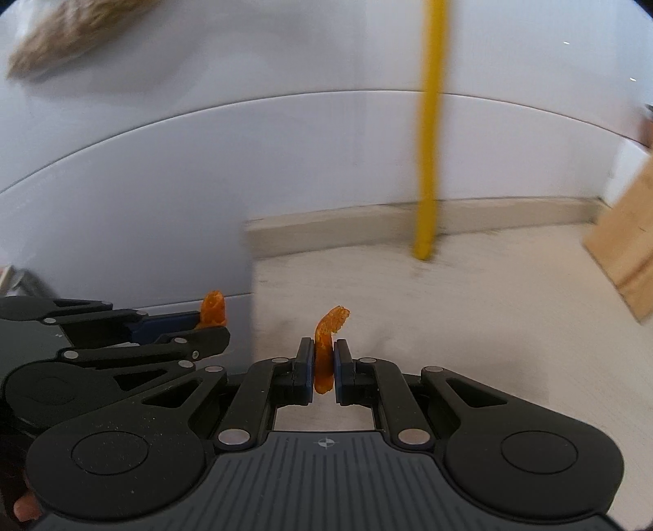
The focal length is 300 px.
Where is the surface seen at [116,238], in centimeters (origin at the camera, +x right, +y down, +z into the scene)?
(-22.9, -4.1, 27.6)

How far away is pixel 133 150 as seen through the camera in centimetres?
21.4

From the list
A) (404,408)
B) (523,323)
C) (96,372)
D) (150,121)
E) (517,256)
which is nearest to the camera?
(404,408)

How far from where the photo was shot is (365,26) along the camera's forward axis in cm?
17.6

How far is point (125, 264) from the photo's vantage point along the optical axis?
305 mm

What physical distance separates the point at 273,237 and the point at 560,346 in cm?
31.3

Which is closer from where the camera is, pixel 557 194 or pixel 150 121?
pixel 150 121

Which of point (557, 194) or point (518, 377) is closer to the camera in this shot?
point (518, 377)

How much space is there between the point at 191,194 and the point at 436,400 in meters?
0.269

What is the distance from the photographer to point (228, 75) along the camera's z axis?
191 millimetres

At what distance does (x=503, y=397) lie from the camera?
0.217ft

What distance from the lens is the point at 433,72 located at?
7.78 inches

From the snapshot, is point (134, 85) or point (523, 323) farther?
point (523, 323)

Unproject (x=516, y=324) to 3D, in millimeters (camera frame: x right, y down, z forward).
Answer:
(187, 47, 253)

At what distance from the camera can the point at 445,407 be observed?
0.068 m

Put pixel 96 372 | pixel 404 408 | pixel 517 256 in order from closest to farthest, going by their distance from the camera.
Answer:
pixel 404 408, pixel 96 372, pixel 517 256

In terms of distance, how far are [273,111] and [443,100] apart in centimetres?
15.2

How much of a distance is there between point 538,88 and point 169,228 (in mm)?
420

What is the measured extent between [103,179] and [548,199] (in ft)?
1.742

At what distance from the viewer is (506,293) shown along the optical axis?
0.915 feet

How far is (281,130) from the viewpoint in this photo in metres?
0.235

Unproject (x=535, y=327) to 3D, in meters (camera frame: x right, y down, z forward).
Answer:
(0.209, 0.051, 0.248)

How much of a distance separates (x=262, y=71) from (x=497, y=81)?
21.7 cm
